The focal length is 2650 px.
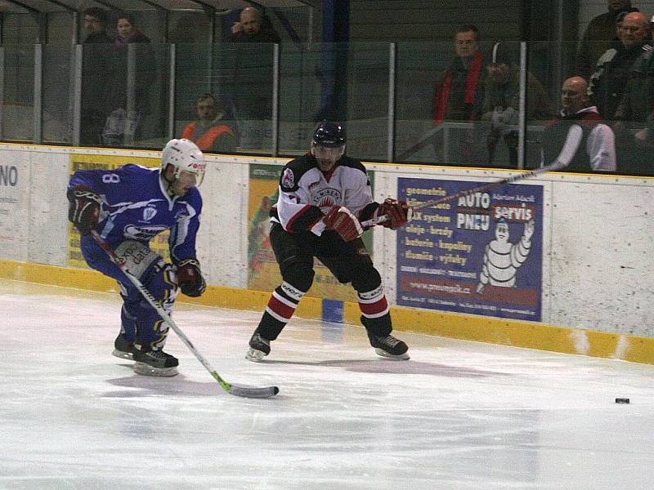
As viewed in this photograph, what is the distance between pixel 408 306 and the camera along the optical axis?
14961mm

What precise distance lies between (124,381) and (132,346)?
0.88m

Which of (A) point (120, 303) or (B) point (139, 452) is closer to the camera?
(B) point (139, 452)

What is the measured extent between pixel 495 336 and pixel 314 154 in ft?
6.04

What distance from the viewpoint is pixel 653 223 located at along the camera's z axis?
12898mm

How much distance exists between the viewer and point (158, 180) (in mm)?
11750

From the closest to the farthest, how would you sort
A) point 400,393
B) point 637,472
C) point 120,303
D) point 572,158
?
point 637,472 < point 400,393 < point 572,158 < point 120,303

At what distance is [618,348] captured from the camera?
1312 cm

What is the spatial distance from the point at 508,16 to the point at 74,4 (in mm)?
3730

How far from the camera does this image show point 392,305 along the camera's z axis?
1511 cm

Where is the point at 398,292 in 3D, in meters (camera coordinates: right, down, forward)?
(0.41, 0.27, 15.04)

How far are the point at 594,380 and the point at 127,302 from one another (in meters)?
2.17

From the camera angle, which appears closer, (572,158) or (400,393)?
(400,393)

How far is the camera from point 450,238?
47.6ft

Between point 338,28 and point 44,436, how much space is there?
10.2 metres

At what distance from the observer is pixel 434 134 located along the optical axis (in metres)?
14.9

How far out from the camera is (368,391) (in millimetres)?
11437

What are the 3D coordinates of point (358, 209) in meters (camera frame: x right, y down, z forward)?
(0.16, -0.18, 13.08)

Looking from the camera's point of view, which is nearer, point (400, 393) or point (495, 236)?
point (400, 393)

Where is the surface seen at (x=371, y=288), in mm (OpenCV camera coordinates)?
(219, 215, 13008)

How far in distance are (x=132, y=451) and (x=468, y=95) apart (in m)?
6.11

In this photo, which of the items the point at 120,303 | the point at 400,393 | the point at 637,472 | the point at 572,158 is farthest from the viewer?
the point at 120,303

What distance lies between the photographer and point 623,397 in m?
11.3
